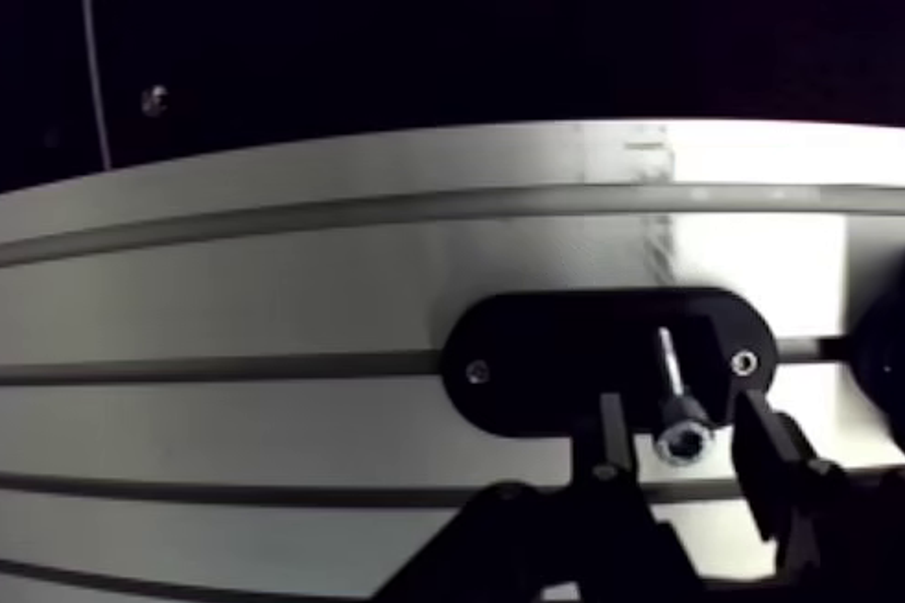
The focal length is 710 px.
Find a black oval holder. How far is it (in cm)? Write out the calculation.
Position in the image: (517, 360)
Endpoints: (441, 368), (776, 355)
Apparent size = √((776 − 441)² + (368 − 355)²) = 335 px
Physical size ≈ 10.4 cm
Distance from the camera = focal length × physical size ÷ apparent size = 710 × 10.4 ÷ 335 = 22.0 cm
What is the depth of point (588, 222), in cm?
21.1
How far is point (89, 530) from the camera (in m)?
0.25
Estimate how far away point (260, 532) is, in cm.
24.7
